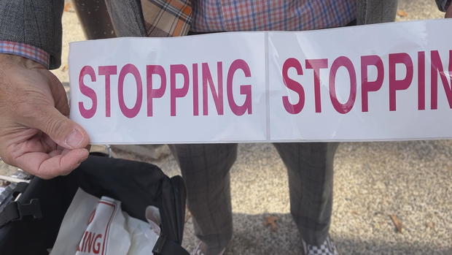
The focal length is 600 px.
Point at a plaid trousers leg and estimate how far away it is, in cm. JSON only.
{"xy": [310, 186], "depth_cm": 184.4}
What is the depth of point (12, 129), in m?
1.242
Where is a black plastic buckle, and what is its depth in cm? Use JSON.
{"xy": [29, 210], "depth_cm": 137.8}
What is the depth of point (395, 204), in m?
2.199
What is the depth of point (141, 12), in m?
1.322
